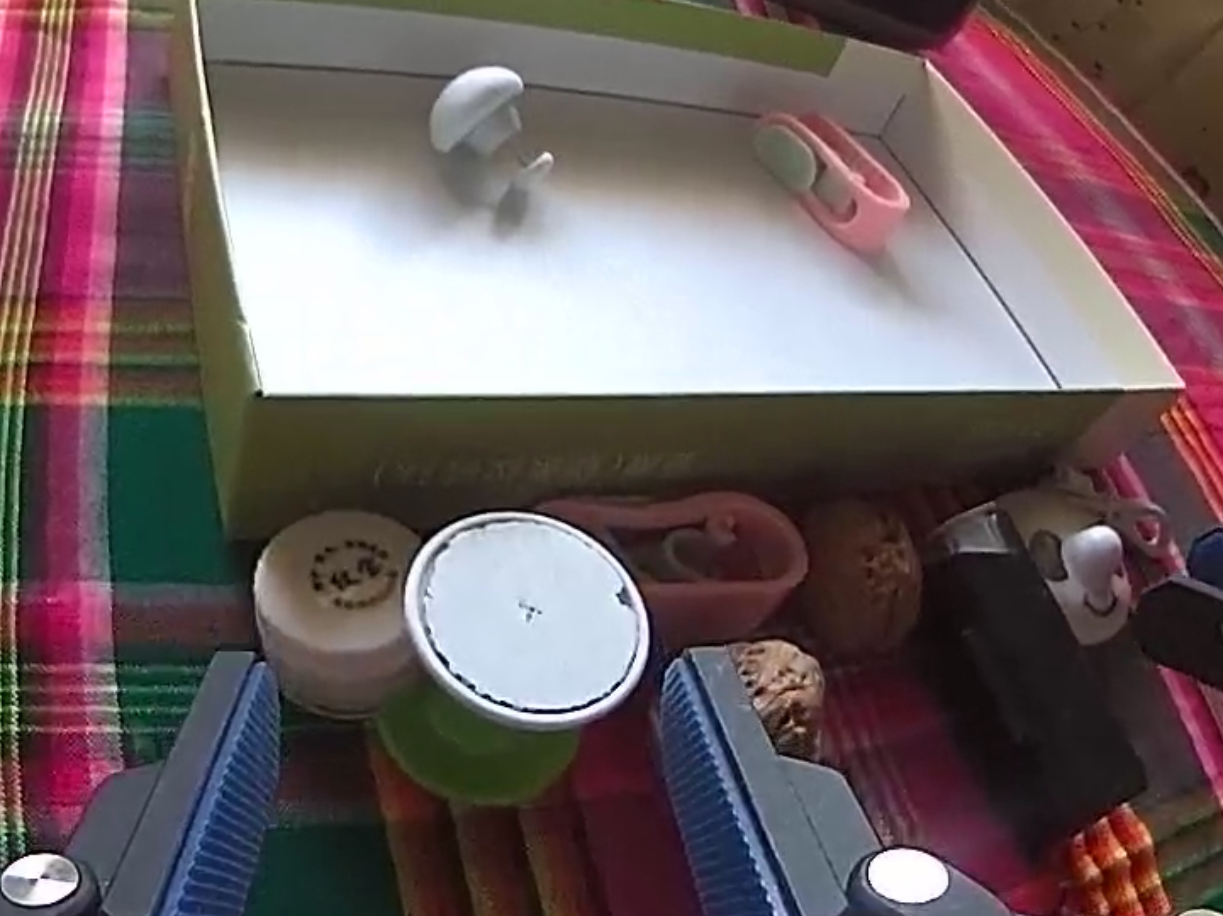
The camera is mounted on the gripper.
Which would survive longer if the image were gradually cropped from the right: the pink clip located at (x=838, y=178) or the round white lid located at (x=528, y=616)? the round white lid
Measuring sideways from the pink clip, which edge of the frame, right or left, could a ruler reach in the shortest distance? right
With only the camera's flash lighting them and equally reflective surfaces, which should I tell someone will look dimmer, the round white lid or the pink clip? the pink clip
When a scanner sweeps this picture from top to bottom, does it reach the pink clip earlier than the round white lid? yes
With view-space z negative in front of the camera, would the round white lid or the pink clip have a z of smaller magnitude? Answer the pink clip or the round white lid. the round white lid
